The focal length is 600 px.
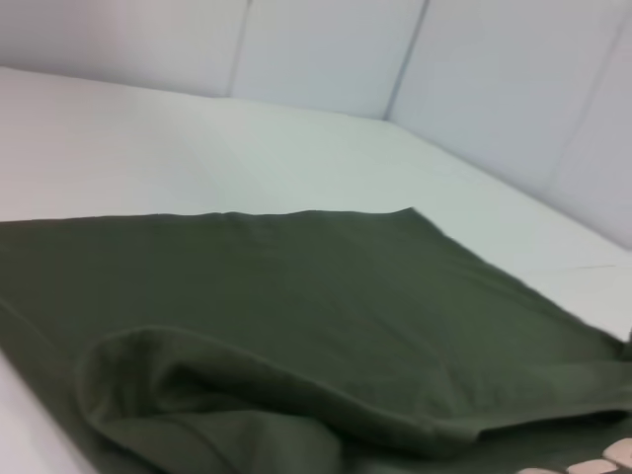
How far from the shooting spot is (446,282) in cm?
57.6

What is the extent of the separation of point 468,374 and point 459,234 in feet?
1.051

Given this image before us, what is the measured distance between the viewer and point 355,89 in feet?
3.853

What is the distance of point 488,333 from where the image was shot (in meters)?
0.503

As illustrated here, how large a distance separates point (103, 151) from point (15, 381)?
0.371m

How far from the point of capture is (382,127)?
1178mm

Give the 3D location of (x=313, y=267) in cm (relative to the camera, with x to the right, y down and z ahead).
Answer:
(0.4, 2.3, 52.3)

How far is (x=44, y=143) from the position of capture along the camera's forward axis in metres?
0.603

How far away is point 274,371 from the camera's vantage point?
0.334 meters

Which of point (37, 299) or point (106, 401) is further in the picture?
point (37, 299)

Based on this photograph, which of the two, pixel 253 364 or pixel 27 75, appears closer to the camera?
pixel 253 364

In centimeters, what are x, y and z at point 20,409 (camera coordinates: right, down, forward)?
(-13.8, 8.1, 29.1)

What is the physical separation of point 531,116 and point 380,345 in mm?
726

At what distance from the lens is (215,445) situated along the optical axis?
0.964 feet

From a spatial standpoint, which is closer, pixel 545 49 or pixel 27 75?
pixel 27 75

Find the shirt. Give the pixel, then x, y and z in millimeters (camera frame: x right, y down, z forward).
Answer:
(296,296), at (-10, 43, 467)

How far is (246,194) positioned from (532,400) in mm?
349

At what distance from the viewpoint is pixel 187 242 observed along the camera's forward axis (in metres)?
0.499
